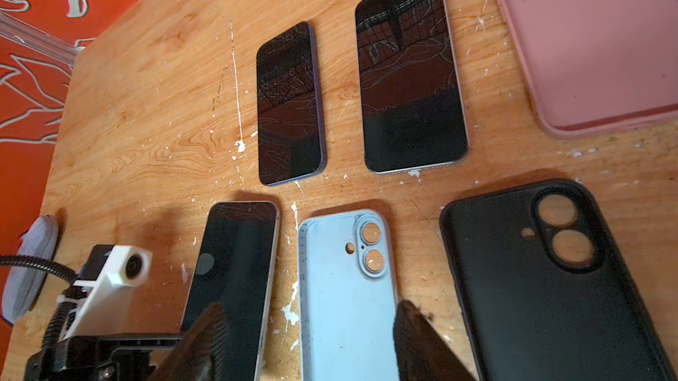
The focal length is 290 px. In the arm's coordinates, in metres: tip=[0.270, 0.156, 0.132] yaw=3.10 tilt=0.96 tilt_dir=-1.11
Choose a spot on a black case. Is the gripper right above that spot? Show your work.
Black case: pixel (553, 304)
Where the gripper would land: (409, 287)
Error right in the picture ~ 0.072 m
Error up in the picture ~ -0.004 m
Picture right, in the arm's axes = (cos(yaw), sin(yaw)) = (cos(3.10), sin(3.10)) = (-0.999, 0.042)
Picture up, in the arm's axes = (-sin(yaw), cos(yaw)) = (-0.042, -0.999)
Move = error right * picture right + error up * picture up = 0.072 * (-0.999, 0.042) + (-0.004) * (-0.042, -0.999) = (-0.072, 0.007) m
Target = tip + move = (0.270, 0.156) + (-0.072, 0.007) = (0.198, 0.163) m
Distance to move = sqrt((-0.072)**2 + 0.007**2) = 0.072 m
Lined up (within 0.02 m)? 0.072 >= 0.02, so no
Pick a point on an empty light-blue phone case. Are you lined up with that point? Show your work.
Empty light-blue phone case: pixel (347, 304)
Where the gripper would land: (409, 287)
Error right in the picture ~ -0.044 m
Error up in the picture ~ -0.012 m
Picture right, in the arm's axes = (cos(yaw), sin(yaw)) = (cos(3.10), sin(3.10)) = (-0.999, 0.042)
Picture up, in the arm's axes = (-sin(yaw), cos(yaw)) = (-0.042, -0.999)
Move = error right * picture right + error up * picture up = -0.044 * (-0.999, 0.042) + (-0.012) * (-0.042, -0.999) = (0.044, 0.010) m
Target = tip + move = (0.270, 0.156) + (0.044, 0.010) = (0.314, 0.166) m
Distance to move = sqrt(0.044**2 + 0.010**2) = 0.045 m
Lined up (within 0.02 m)? 0.045 >= 0.02, so no
